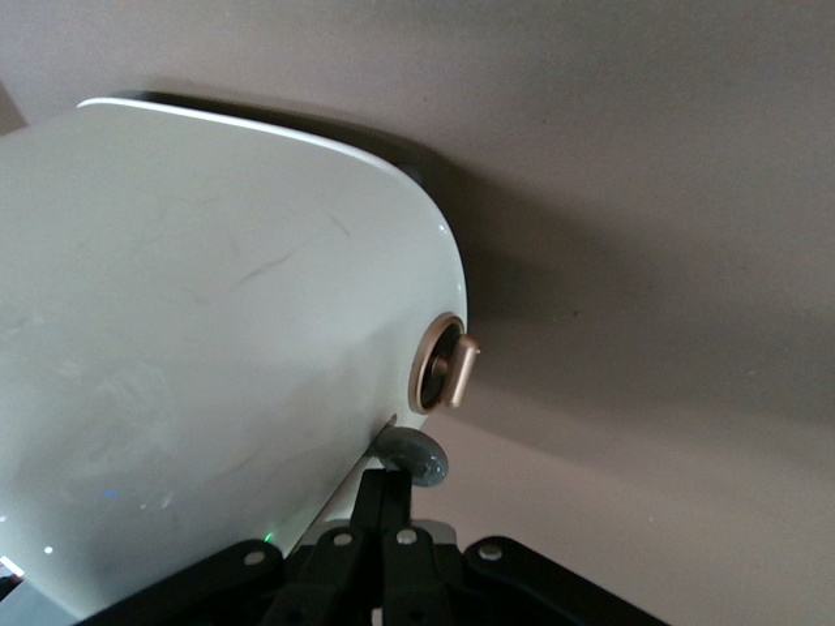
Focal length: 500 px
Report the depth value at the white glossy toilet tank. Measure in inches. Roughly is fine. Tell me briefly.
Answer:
5 inches or so.
